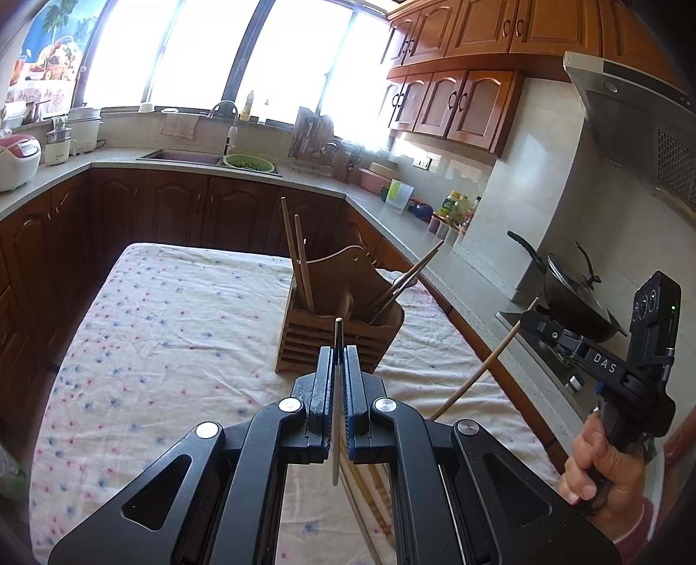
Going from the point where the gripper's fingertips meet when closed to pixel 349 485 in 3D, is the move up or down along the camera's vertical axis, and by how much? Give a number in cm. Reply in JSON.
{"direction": "down", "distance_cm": 19.2}

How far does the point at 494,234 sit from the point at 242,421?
998mm

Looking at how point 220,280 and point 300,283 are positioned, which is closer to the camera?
point 300,283

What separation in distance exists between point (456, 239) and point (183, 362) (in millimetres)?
1124

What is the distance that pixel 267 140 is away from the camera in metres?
1.541

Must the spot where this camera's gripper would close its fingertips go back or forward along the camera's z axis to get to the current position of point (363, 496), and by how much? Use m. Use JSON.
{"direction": "forward", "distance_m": 0.102}

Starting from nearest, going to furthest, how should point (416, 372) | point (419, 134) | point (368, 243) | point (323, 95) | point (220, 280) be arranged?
point (416, 372), point (220, 280), point (368, 243), point (419, 134), point (323, 95)

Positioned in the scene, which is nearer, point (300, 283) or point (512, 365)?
point (300, 283)

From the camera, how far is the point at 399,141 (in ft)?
6.225

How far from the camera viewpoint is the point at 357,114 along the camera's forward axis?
5.784 feet

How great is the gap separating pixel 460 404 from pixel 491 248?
708mm

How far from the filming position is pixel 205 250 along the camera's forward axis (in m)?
0.558

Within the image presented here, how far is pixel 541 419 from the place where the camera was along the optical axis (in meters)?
0.371

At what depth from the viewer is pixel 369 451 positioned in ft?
0.206

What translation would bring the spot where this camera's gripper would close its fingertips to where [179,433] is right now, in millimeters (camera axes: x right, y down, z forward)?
(-173, 131, 99)

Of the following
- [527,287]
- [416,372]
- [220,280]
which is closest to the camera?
[416,372]

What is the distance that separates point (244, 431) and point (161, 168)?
136.6cm

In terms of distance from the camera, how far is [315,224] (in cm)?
141.9

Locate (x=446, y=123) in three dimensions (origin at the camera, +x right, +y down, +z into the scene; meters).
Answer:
(0.529, -0.764, 1.022)

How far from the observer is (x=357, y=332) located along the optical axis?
332 millimetres

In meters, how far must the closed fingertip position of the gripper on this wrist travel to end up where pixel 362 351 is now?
0.231

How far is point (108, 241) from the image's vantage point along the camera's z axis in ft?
3.505

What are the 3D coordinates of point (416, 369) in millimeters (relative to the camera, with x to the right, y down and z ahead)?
(147, 151, 452)

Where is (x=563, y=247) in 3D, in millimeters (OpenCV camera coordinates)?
(802, -132, 684)

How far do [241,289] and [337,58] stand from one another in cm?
196.8

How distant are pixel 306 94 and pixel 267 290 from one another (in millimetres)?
1765

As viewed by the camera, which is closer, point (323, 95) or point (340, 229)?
point (340, 229)
